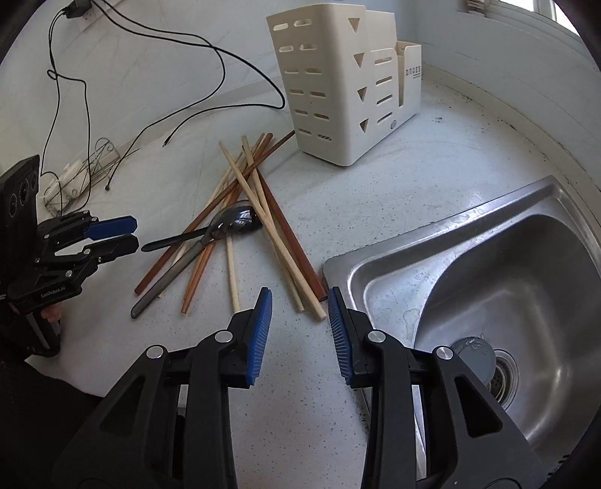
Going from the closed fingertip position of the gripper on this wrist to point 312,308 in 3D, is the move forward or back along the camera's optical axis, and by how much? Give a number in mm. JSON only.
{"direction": "forward", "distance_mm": 20}

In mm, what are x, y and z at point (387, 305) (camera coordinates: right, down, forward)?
(64, 49, 153)

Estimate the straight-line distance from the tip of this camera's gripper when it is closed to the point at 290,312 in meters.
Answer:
0.032

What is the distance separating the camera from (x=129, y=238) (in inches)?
6.21

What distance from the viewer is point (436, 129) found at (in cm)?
26.4

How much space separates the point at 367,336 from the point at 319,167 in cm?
20.5

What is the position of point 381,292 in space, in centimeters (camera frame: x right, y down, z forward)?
(6.0, 4.1, 15.9)

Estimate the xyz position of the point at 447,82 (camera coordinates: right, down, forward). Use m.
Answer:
(0.362, -0.377, 0.377)

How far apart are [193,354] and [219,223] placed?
5.93 inches

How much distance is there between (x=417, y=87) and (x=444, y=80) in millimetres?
284

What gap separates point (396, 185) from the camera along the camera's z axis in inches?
8.28

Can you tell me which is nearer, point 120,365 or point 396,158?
point 120,365

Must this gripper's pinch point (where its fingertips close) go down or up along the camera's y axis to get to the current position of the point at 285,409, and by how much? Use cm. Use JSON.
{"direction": "down", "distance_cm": 7.2}

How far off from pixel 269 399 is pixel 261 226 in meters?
0.145

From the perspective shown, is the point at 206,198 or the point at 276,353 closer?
the point at 276,353

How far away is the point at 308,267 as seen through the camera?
0.169m

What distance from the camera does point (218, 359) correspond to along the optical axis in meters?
0.063

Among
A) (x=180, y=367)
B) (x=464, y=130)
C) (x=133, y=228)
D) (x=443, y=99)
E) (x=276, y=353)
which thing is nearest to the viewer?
(x=180, y=367)

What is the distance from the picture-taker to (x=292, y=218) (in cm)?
20.8

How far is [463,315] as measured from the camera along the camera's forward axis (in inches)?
9.50

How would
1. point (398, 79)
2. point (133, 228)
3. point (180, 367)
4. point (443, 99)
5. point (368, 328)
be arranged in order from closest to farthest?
1. point (180, 367)
2. point (368, 328)
3. point (133, 228)
4. point (398, 79)
5. point (443, 99)

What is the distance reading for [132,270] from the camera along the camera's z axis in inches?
8.26

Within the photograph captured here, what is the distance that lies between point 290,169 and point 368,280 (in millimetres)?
152

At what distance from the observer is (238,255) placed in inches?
7.65

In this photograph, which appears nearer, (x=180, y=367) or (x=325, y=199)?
(x=180, y=367)

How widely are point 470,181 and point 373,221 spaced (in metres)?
0.133

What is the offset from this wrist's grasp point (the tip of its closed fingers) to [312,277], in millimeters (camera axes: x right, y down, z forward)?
(9, -8, 35)
